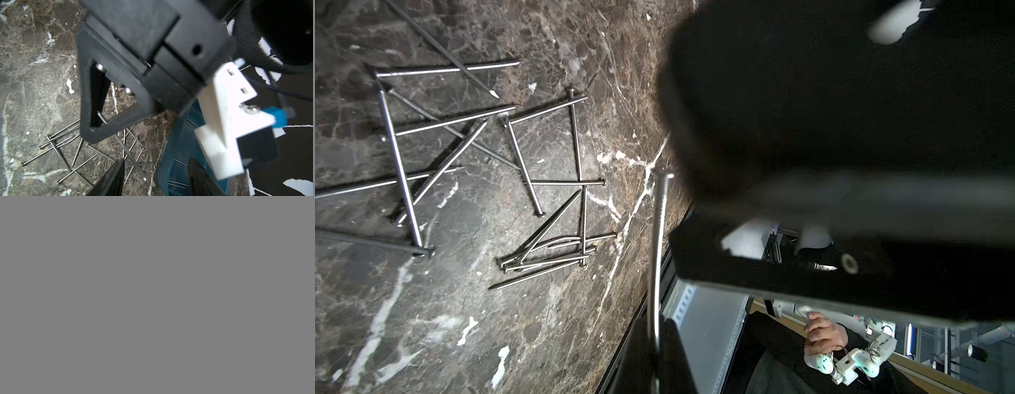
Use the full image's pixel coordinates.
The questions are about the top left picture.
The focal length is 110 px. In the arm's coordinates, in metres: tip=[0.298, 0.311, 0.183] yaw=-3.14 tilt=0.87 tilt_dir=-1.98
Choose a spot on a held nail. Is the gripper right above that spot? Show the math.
Held nail: at (134, 161)
Spot straight below the gripper: (123, 148)
Gap right in the picture ≈ 0.026 m
Gap up in the picture ≈ -0.025 m
Picture right, in the arm's axes = (cos(yaw), sin(yaw)) = (cos(-3.14), sin(-3.14)) = (-1.000, -0.002)
Picture up, in the arm's axes = (-sin(yaw), cos(yaw)) = (0.002, -1.000)
Move = gap right * picture right + gap up * picture up = 0.026 * (-1.000, -0.002) + (-0.025) * (0.002, -1.000) = (-0.026, 0.025) m
Target = tip + move = (0.298, 0.311) + (-0.026, 0.025) = (0.272, 0.336) m
Length of the move = sqrt((-0.026)^2 + 0.025^2) = 0.036 m
Lined up (within 0.02 m)? 0.036 >= 0.02, so no
